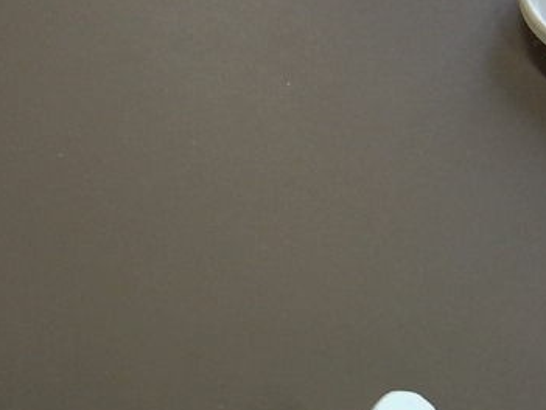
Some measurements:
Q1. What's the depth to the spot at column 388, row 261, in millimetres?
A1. 253 millimetres.

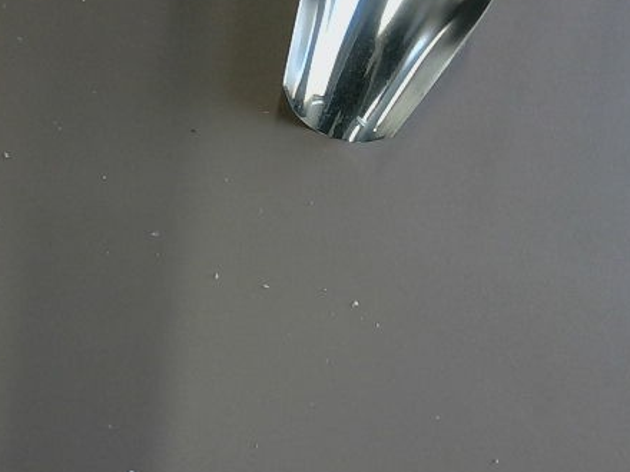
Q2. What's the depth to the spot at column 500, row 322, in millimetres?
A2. 398 millimetres.

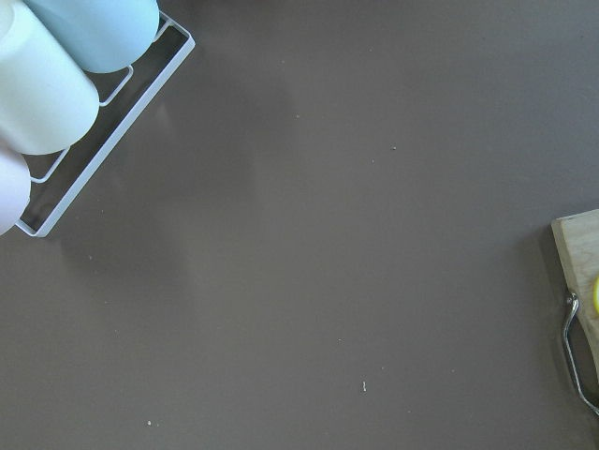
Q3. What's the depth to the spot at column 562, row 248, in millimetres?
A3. 359 millimetres.

